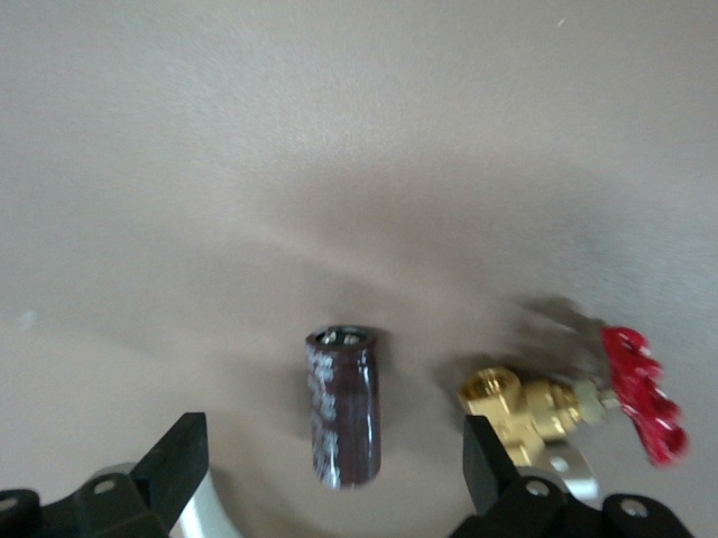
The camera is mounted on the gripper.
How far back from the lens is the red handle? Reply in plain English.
The distance between the lens and the red handle is 14.3 cm.
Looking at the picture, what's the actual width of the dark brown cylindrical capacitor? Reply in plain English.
From the image, the width of the dark brown cylindrical capacitor is estimated at 2.8 cm.
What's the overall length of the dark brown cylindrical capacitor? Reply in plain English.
Along its longest axis, the dark brown cylindrical capacitor measures 6.7 cm.
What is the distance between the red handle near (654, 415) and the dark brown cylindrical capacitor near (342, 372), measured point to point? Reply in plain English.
The segment joining the red handle near (654, 415) and the dark brown cylindrical capacitor near (342, 372) has a length of 10.9 cm.
